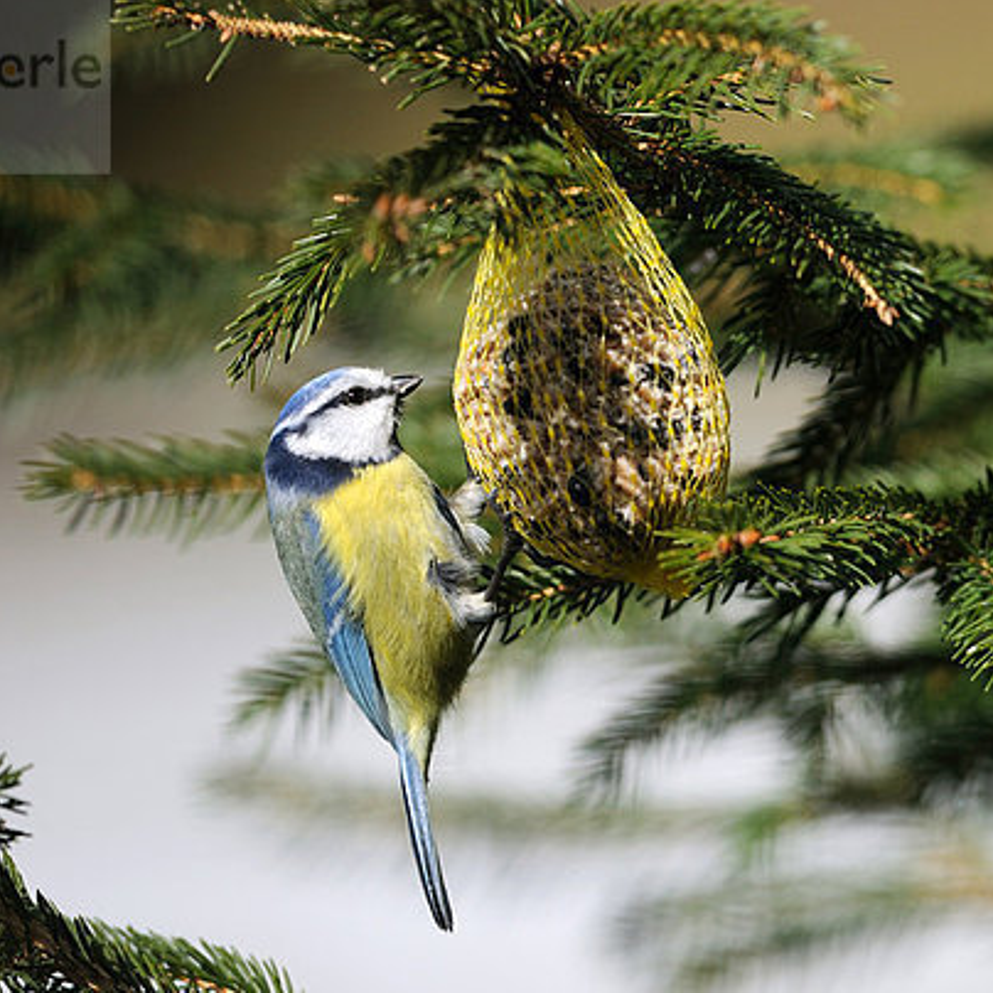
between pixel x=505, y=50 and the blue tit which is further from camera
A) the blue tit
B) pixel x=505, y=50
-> A
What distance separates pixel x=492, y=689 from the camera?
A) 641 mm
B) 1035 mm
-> A
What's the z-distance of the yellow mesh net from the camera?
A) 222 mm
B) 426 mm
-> B
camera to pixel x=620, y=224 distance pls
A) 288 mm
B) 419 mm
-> B
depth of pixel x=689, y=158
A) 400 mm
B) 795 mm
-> A
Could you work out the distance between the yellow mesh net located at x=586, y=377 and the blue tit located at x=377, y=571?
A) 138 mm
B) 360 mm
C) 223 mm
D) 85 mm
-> D
